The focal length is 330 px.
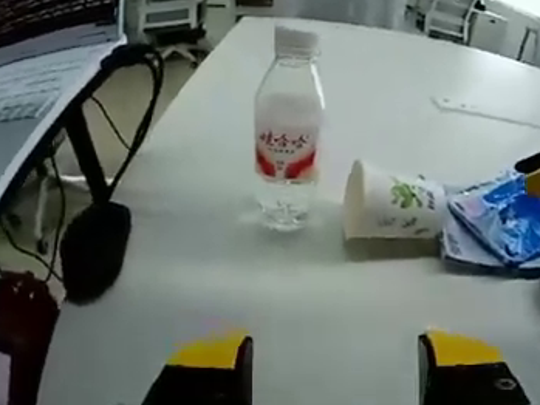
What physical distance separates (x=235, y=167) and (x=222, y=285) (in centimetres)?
15.2

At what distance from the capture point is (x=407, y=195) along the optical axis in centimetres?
24.9

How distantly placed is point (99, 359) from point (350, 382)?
0.19 metres

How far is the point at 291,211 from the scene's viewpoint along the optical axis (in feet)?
0.91

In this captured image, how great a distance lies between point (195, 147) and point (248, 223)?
0.14 m

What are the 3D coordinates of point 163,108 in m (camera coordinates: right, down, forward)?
(-0.720, -0.597, 2.011)

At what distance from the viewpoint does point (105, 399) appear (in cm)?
18.1

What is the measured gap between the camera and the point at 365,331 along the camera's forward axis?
8.79 inches

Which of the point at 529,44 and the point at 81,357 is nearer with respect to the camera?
the point at 81,357

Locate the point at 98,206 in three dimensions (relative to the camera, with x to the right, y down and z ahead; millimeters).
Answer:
(-170, 5, 289)

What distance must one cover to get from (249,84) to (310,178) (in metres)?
0.34

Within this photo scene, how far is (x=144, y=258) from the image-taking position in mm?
274

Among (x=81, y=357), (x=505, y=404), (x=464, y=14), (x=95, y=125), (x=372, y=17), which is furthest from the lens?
(x=464, y=14)

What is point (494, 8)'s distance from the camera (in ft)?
9.53

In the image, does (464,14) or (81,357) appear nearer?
(81,357)

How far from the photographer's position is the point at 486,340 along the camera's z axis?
204mm

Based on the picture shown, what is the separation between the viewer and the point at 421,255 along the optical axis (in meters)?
0.27

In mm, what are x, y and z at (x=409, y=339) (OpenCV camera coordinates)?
(101, 105, 215)

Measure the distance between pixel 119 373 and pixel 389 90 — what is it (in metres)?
0.57

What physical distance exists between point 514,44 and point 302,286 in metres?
4.08

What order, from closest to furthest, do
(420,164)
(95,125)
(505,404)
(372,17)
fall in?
(505,404) → (420,164) → (372,17) → (95,125)

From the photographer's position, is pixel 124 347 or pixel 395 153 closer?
pixel 124 347

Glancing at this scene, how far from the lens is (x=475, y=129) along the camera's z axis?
45.4 cm
